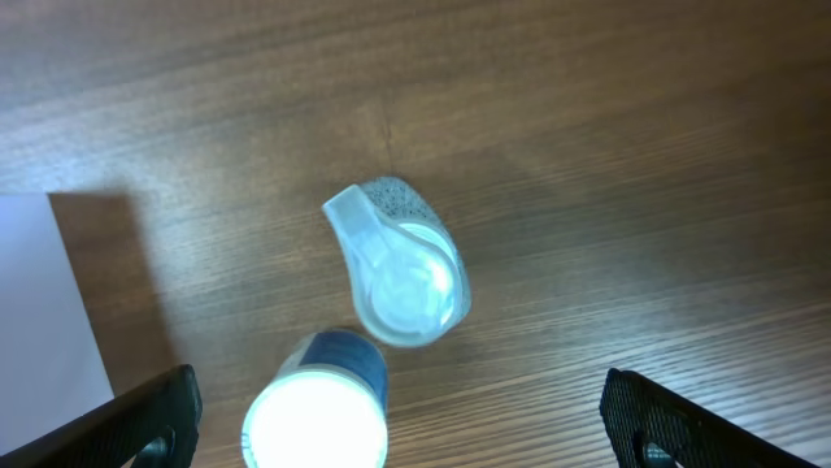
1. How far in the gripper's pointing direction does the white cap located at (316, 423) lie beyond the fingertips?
3.7 in
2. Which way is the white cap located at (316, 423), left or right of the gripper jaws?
left
